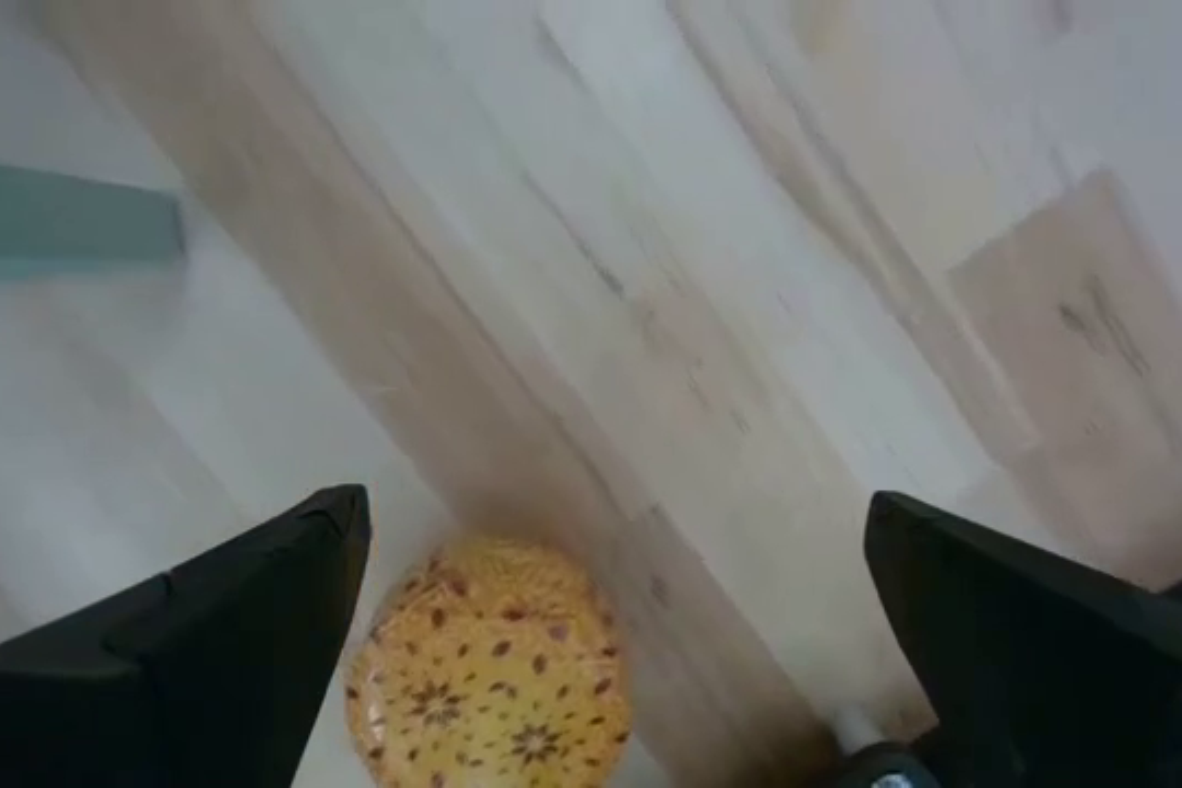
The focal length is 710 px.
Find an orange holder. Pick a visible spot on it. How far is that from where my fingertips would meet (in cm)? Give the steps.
Where the fingertips would meet: pixel (622, 518), depth: about 10.9 cm
Orange holder: pixel (489, 670), depth: about 15.0 cm
Ahead = object depth - fingertip depth = 15.0 - 10.9 = 4.1 cm
Right of the fingertips: about -2.4 cm
Down from the fingertips: about 3.9 cm
Total distance = sqrt(ahead^2 + right^2 + down^2) = sqrt(4.1^2 + (-2.4)^2 + 3.9^2) = 6.1 cm
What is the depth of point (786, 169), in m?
0.169
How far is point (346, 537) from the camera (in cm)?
9.7
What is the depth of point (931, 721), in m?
0.201
